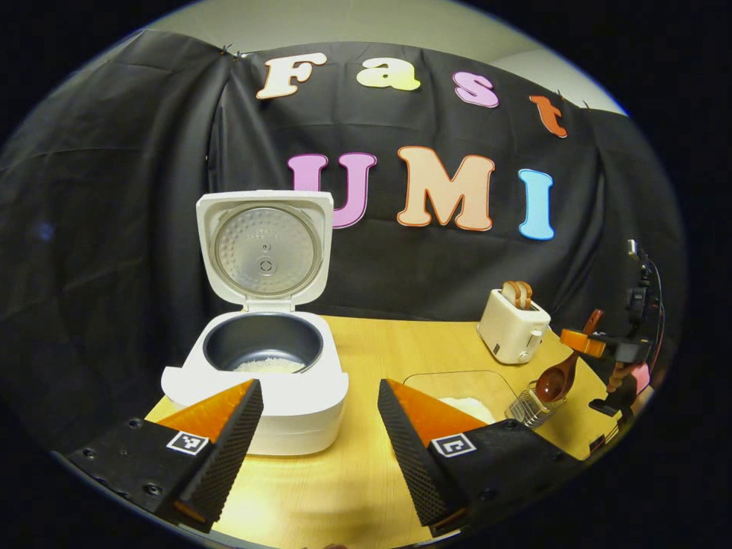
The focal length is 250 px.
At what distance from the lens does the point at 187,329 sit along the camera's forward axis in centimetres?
63.6

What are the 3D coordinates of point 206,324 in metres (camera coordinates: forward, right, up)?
(0.697, -0.548, -0.200)

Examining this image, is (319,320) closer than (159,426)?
No

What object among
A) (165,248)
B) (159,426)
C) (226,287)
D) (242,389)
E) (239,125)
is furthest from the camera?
(239,125)

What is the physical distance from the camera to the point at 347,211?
734 millimetres

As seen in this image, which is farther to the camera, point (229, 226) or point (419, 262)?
point (419, 262)

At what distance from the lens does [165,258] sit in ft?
1.761

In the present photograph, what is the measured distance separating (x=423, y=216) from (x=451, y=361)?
18.51 inches

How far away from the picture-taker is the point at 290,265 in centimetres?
40.1

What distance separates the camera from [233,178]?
2.185 feet

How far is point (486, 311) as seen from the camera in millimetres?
635

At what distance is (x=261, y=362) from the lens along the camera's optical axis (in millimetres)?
397

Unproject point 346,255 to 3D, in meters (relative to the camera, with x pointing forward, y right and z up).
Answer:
(0.771, -0.061, 0.070)

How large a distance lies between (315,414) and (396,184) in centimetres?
69.7

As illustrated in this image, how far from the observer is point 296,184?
730mm

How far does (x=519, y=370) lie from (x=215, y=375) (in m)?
0.648

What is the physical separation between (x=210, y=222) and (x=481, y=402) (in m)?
0.629

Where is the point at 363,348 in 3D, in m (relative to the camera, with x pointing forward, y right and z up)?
(0.579, -0.002, -0.208)

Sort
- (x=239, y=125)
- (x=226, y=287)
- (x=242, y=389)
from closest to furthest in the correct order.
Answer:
(x=242, y=389), (x=226, y=287), (x=239, y=125)

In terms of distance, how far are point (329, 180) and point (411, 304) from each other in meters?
0.532

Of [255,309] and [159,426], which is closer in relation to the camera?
[159,426]

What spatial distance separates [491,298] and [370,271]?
0.387 meters

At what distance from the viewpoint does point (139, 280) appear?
1.444ft
